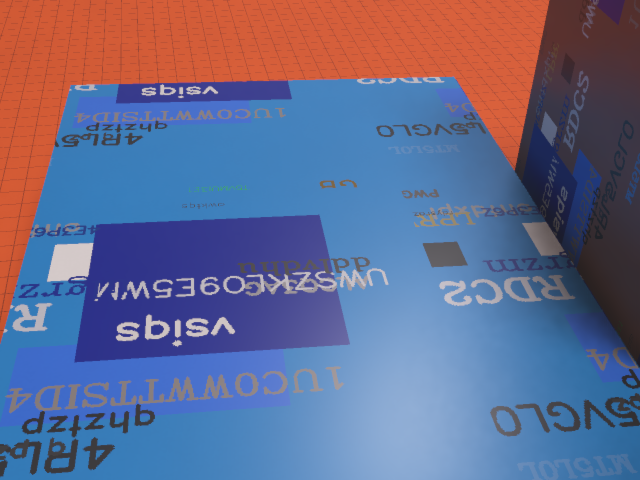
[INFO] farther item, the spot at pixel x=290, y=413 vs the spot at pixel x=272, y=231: the spot at pixel x=272, y=231
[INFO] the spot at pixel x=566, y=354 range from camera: 0.189 meters
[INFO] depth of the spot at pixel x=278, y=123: 0.278 meters
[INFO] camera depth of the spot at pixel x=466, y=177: 0.253 meters
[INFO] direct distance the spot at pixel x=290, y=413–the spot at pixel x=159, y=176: 0.104 meters
